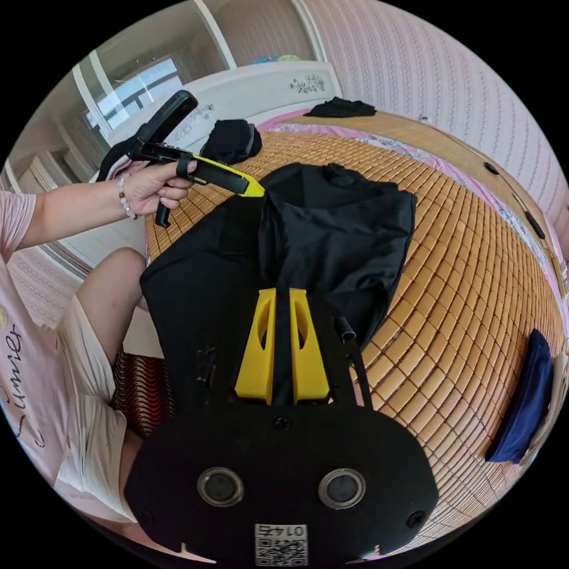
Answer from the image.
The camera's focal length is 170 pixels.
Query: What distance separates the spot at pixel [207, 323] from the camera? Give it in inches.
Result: 11.4
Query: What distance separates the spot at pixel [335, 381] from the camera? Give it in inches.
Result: 2.3
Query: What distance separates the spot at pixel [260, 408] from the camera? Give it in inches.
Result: 1.8
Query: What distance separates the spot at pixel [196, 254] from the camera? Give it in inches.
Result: 15.2
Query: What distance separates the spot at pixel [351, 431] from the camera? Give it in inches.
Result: 1.5
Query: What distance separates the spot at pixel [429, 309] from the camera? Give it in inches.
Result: 8.7
